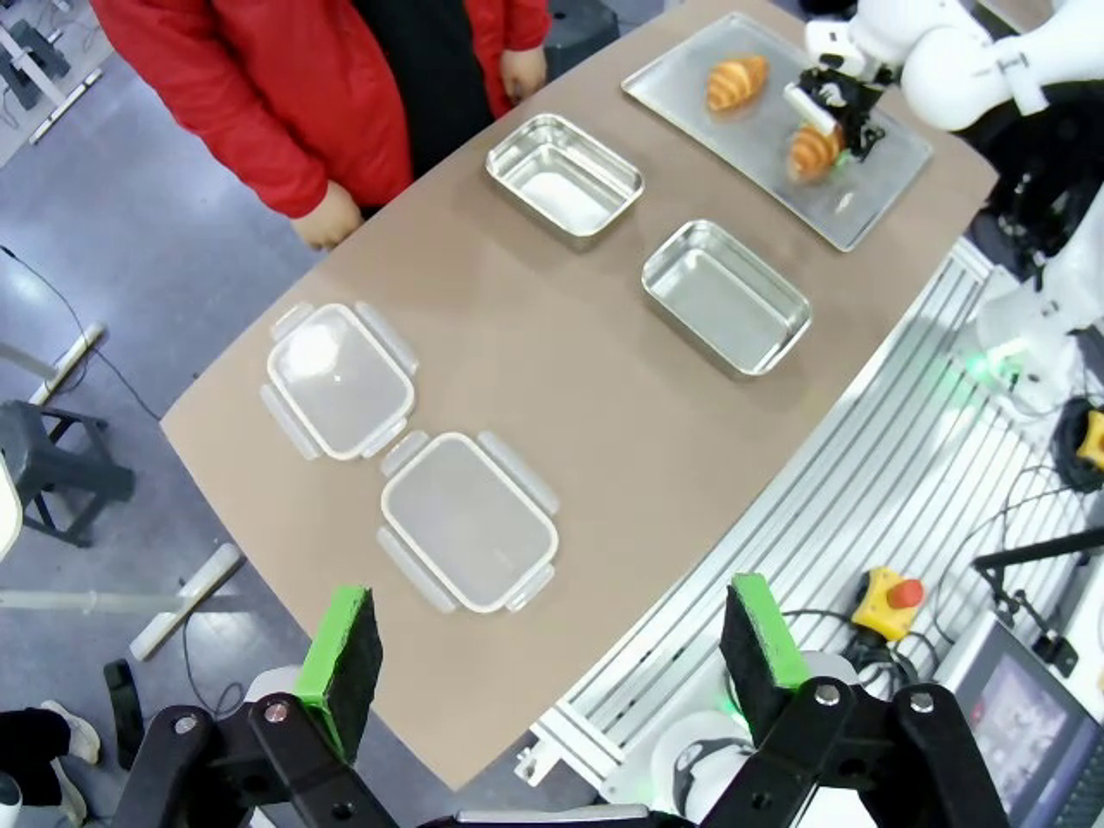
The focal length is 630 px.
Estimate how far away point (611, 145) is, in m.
0.81
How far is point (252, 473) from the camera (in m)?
0.70
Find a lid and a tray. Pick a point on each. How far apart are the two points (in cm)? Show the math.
Lid: pixel (461, 516), depth ≈ 68.2 cm
Tray: pixel (721, 297), depth ≈ 73.5 cm
Gap in the image plane ≈ 40.1 cm
Depth gap = 73.5 - 68.2 = 5.3 cm
Straight-line distance = sqrt(gap in the image plane^2 + depth gap^2) = sqrt(40.1^2 + 5.3^2) = 40.4 cm
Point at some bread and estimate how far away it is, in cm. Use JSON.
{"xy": [737, 78], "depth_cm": 78.7}
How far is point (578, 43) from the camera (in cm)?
148.0
